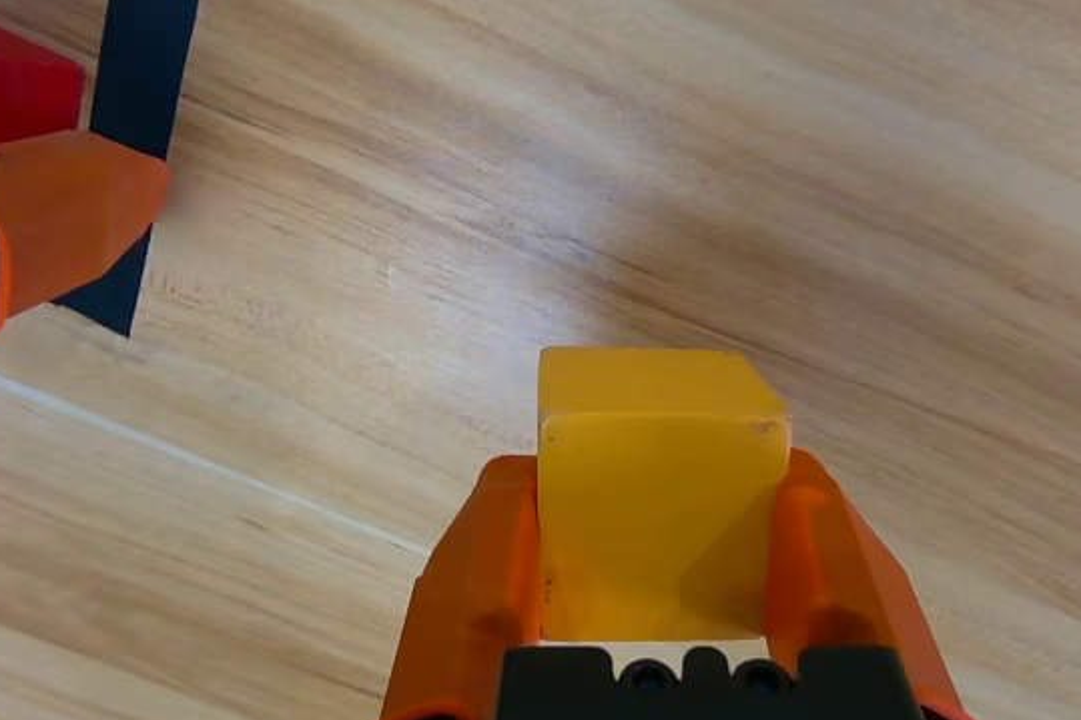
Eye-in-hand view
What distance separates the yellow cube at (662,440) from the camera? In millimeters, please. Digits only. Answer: 122
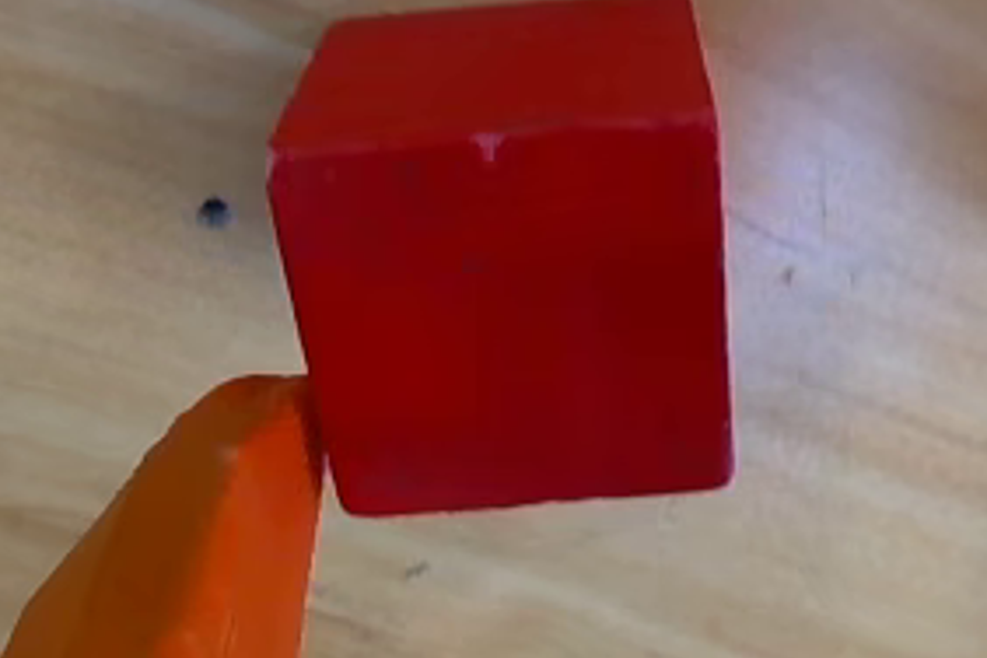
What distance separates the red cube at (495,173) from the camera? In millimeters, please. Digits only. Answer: 120
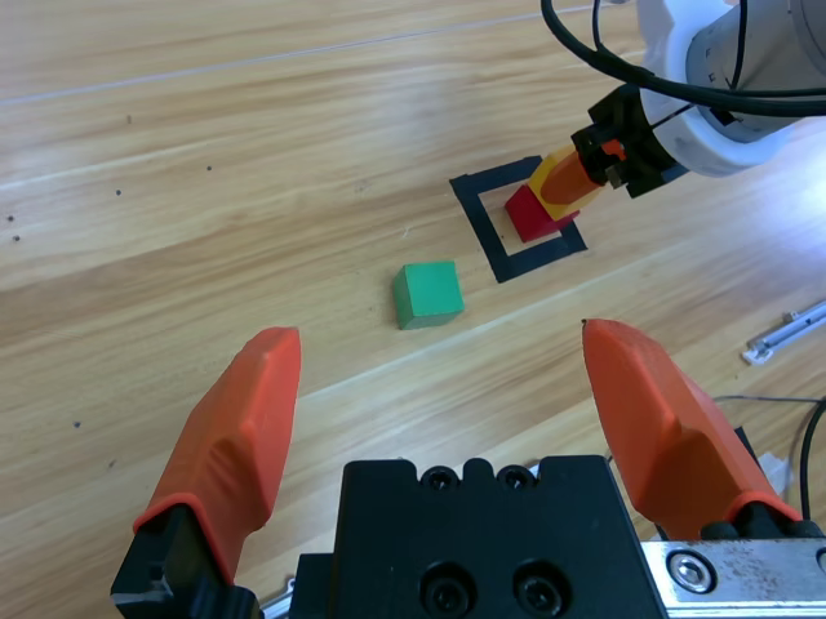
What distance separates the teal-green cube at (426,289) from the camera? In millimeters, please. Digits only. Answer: 371
